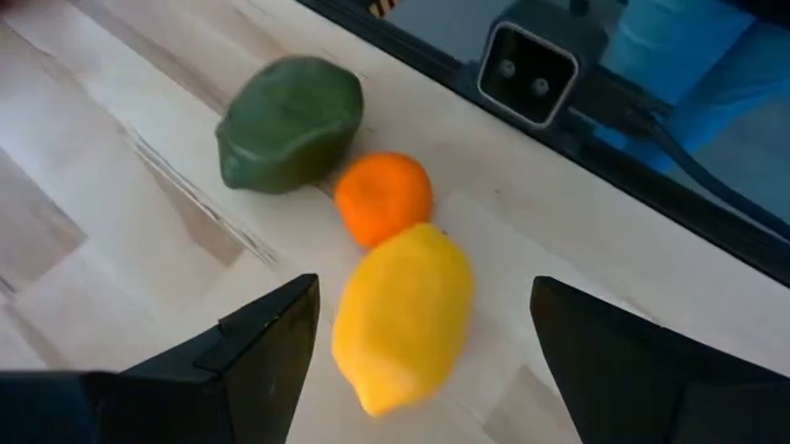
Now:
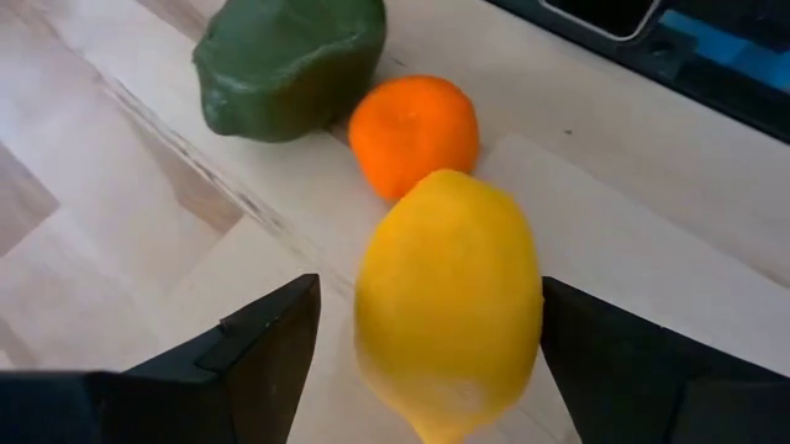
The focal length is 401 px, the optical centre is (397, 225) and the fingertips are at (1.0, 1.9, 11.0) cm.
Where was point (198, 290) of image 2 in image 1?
[207, 310]
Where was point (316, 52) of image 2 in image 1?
[309, 133]
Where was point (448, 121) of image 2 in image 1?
[410, 190]
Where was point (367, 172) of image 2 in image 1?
[348, 224]
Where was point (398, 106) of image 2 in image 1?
[374, 179]
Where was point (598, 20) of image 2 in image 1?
[519, 108]
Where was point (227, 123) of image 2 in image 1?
[240, 181]
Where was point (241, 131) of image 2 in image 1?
[249, 186]
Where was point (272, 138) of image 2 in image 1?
[273, 192]
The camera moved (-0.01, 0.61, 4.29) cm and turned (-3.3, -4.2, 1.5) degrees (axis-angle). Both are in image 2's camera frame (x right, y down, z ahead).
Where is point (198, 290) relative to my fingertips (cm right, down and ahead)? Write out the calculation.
Same point in image 1: (207, 310)
Lens distortion: small
With the camera's turn undone = (207, 310) rotated by (3.3, 4.2, -1.5) degrees = (245, 288)
Shift in x = 245 - 198 = 47 px
Pixels from centre = 245 - 397 = -152 px
Depth = (focal length * move right - pixels from centre * move ahead) / shift = (401 * (-0.01) - (-152) * 4.29) / 47 = (-4.01 - (-652.08)) / 47 = 648.07 / 47 = 13.8 cm
Right of the camera = (x - centre x) * depth / focal length = (198 - 397) * 13.8 / 401 = -6.8 cm
Down from the camera = (y - centre y) * depth / focal length = (290 - 225) * 13.8 / 401 = 2.2 cm
From the fingertips = (right, down, depth) - fingertips = (-6.8, 2.2, 13.8) - (1.0, 1.9, 11.0) = (-7.8, 0.3, 2.8) cm
If I closed now, would that point be between the fingertips? no
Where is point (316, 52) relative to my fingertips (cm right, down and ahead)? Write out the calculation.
Same point in image 1: (309, 133)
Lens distortion: small
With the camera's turn undone = (309, 133) rotated by (3.3, 4.2, -1.5) degrees = (336, 112)
Shift in y = 112 - 52 = 60 px
Pixels from centre = 112 - 225 = -113 px
Depth = (focal length * move down - pixels from centre * move ahead) / shift = (401 * 0.61 - (-113) * 4.29) / 60 = (244.61 - (-484.77)) / 60 = 729.38 / 60 = 12.2 cm
Right of the camera = (x - centre x) * depth / focal length = (316 - 397) * 12.2 / 401 = -2.5 cm
Down from the camera = (y - centre y) * depth / focal length = (52 - 225) * 12.2 / 401 = -5.3 cm
From the fingertips = (right, down, depth) - fingertips = (-2.5, -5.3, 12.2) - (1.0, 1.9, 11.0) = (-3.5, -7.2, 1.2) cm
If I closed now, would that point be between the fingertips? no
